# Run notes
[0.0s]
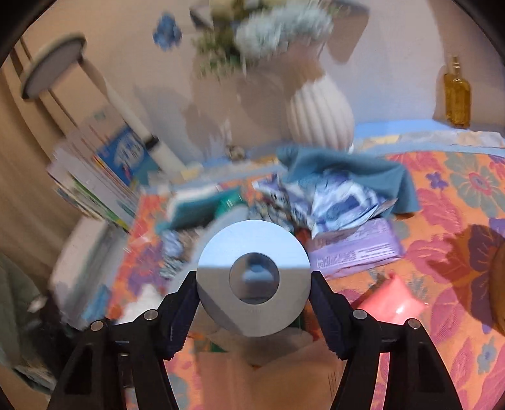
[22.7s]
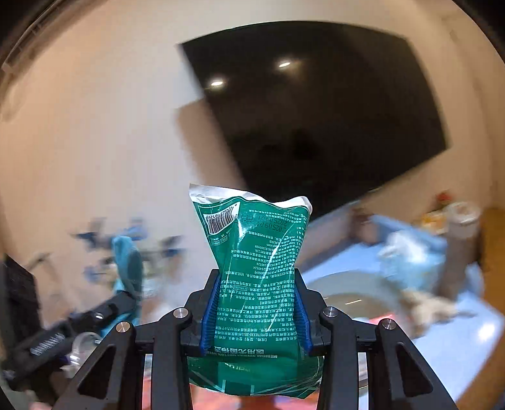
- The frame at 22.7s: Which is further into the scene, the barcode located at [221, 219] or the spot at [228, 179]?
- In terms of distance to the camera, between the barcode located at [221, 219] and the spot at [228, 179] the larger belongs to the spot at [228, 179].
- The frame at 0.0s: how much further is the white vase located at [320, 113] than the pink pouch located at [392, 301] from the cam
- The depth of the white vase located at [320, 113] exceeds that of the pink pouch located at [392, 301] by 11 centimeters.
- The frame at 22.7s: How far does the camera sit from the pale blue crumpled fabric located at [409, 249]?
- The distance between the camera and the pale blue crumpled fabric located at [409, 249] comes out to 33 centimeters.
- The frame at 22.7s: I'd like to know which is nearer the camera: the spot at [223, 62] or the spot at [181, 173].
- Between the spot at [223, 62] and the spot at [181, 173], the one that comes first in depth is the spot at [223, 62].
